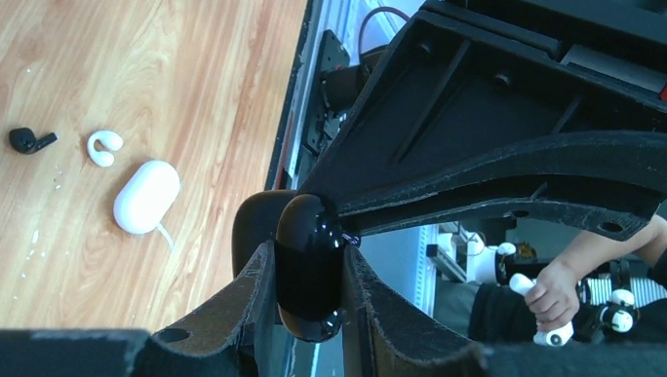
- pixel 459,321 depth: 40.2 inches
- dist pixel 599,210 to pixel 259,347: 5.3 inches
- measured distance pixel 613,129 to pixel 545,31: 1.5 inches
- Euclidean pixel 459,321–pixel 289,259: 39.0 inches
